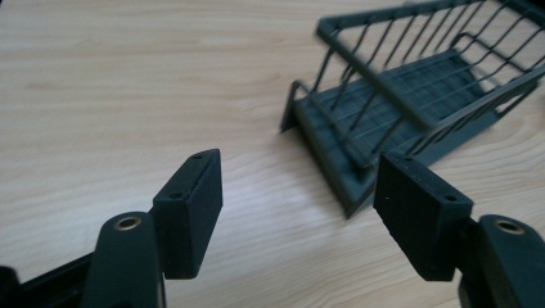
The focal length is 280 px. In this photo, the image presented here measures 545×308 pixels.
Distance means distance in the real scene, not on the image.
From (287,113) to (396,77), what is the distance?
0.440 ft

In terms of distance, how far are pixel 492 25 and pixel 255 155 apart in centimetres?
54.6

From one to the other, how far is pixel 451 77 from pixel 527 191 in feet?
0.46

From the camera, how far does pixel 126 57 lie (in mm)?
267

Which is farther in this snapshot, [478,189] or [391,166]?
[478,189]

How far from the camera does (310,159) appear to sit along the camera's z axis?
241 mm

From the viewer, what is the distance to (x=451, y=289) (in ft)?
0.65

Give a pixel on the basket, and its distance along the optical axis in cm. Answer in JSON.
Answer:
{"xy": [411, 109], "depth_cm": 15.4}

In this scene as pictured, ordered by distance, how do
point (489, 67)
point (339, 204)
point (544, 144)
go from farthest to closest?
1. point (489, 67)
2. point (544, 144)
3. point (339, 204)

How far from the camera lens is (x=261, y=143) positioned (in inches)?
9.48

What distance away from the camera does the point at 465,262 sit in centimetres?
6.7

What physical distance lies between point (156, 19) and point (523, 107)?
46.4cm

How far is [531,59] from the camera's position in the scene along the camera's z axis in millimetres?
445

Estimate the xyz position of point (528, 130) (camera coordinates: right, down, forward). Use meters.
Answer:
(0.303, -0.028, 0.327)

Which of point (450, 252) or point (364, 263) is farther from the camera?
point (364, 263)

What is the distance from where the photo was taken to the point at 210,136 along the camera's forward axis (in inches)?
9.21

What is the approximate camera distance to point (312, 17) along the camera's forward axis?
15.20 inches

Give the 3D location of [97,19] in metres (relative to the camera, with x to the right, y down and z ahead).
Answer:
(-0.184, -0.141, 0.290)
